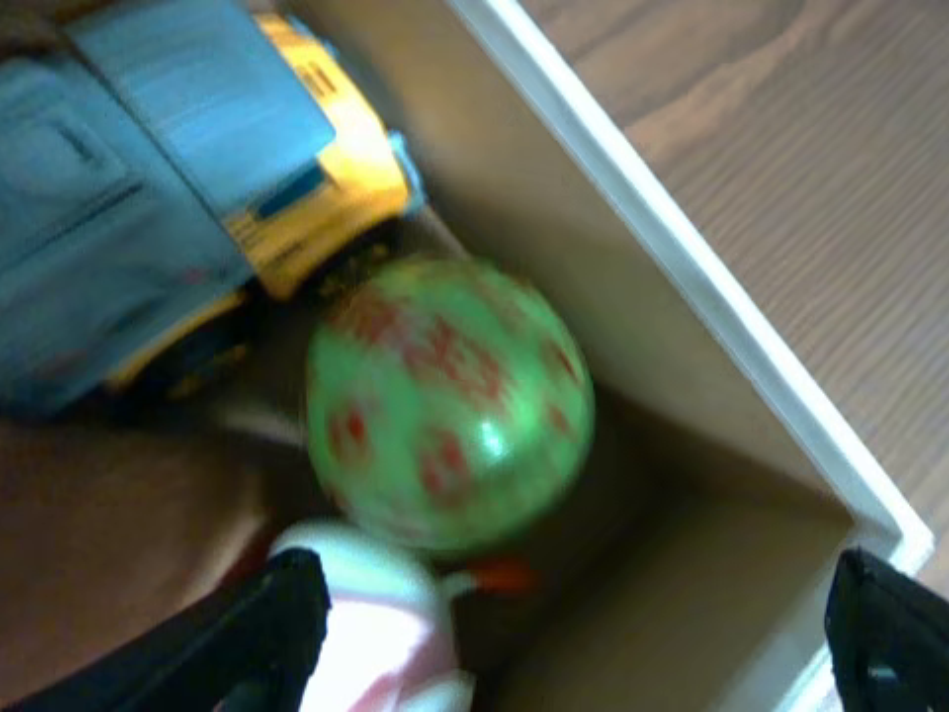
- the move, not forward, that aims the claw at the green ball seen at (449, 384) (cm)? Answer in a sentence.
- Depth aside, aligning with the green ball seen at (449, 384) needs a move of 2.1 cm left and 1.3 cm up.
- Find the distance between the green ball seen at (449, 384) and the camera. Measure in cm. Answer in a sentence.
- The camera depth at the green ball seen at (449, 384) is 12.3 cm.
